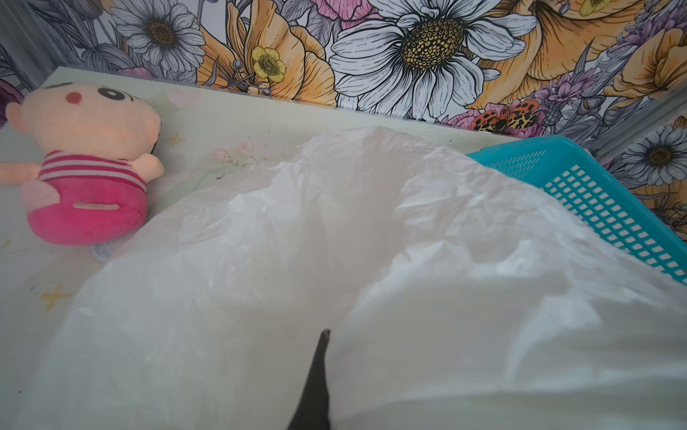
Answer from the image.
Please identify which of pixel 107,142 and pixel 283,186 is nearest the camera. pixel 283,186
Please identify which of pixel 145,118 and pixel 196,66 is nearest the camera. pixel 145,118
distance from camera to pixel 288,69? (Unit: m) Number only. 0.44
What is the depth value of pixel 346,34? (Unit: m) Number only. 0.40
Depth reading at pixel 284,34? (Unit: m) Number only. 0.40
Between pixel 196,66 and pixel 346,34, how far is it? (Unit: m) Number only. 0.27
